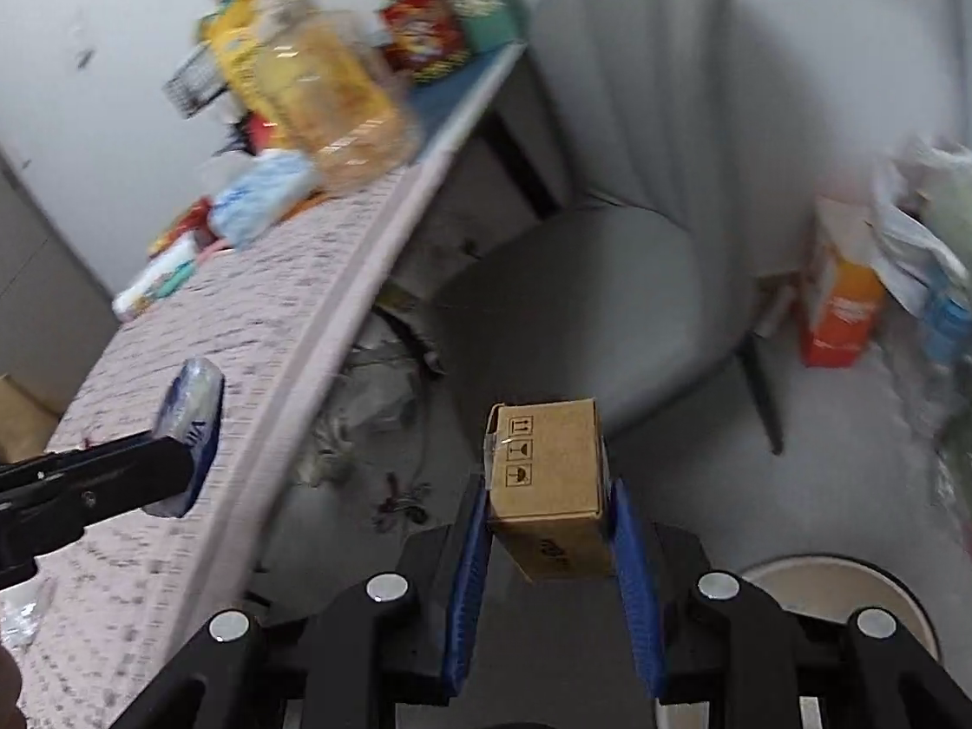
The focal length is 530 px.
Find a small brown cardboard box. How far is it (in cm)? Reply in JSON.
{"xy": [549, 458], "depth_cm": 11.8}
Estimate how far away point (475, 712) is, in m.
0.805
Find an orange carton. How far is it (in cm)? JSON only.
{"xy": [843, 293], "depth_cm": 81.5}
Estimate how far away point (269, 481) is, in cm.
24.6
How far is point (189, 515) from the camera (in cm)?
25.5
